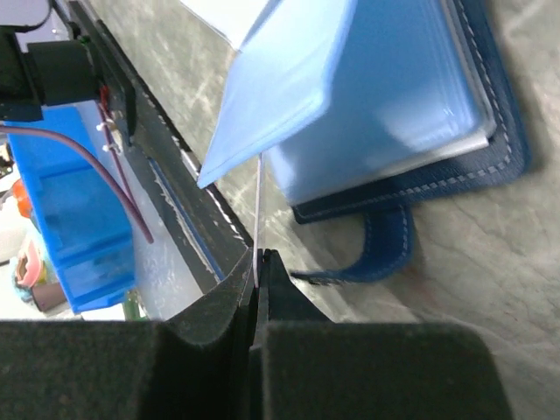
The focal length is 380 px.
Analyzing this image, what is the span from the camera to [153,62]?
0.286 m

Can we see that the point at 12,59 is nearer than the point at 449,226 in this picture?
No

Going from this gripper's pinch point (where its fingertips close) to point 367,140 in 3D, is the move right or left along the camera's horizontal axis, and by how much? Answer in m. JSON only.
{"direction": "right", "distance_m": 0.034}

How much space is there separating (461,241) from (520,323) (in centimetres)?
2.6

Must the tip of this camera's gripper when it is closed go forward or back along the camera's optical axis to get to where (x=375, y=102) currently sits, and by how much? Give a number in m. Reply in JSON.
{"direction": "back", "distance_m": 0.038}

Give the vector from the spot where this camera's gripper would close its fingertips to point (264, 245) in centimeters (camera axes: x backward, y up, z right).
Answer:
(-7.0, -0.2, -0.2)

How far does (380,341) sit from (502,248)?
8.6cm

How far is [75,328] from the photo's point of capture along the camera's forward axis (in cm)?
3.3

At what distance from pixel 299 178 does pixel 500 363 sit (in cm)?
9.4

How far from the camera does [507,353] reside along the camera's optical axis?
10.9 centimetres

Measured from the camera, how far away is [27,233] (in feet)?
8.538

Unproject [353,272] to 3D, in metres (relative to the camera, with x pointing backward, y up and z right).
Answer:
(-0.149, -0.024, 0.029)

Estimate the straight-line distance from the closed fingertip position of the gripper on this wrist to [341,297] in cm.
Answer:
4.5

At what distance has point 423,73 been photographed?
0.096 metres

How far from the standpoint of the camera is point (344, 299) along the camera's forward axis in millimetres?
169

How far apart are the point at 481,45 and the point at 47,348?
9.9 cm

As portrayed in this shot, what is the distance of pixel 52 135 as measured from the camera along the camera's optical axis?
1.170ft

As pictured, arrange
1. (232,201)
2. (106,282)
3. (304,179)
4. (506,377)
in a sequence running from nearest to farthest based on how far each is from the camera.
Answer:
1. (506,377)
2. (304,179)
3. (232,201)
4. (106,282)

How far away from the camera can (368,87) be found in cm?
11.2

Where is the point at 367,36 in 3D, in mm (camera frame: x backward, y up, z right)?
(-108, 50, 25)

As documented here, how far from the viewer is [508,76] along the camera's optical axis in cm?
8.7

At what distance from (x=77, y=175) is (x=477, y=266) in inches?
23.88

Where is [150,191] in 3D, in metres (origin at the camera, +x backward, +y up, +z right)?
(-0.392, 0.020, -0.135)

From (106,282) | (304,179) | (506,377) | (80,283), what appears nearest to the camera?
(506,377)

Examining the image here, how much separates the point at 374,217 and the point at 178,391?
107 millimetres

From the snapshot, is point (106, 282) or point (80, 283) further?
point (106, 282)

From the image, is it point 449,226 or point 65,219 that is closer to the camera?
point 449,226
